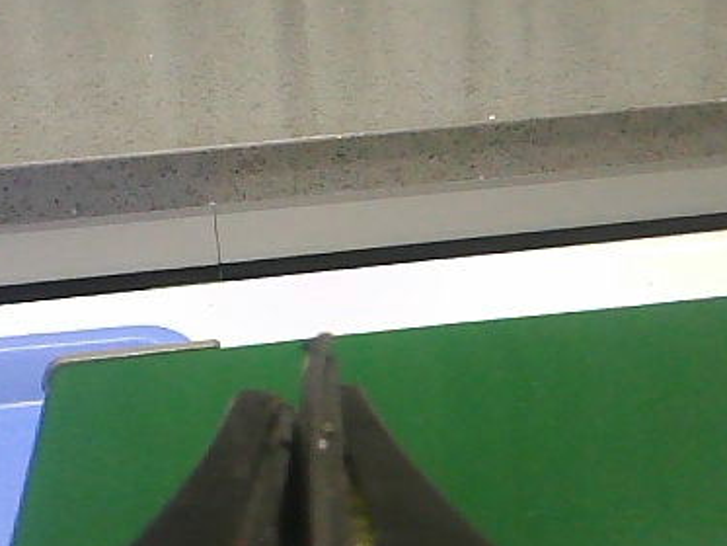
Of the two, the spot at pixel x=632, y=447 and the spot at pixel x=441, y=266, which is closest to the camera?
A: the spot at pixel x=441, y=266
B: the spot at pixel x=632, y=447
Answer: B
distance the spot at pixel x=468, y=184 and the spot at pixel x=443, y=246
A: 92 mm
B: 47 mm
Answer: B
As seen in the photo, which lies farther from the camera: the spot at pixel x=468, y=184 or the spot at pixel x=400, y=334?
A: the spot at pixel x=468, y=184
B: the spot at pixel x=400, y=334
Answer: A
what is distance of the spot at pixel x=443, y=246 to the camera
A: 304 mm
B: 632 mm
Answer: B
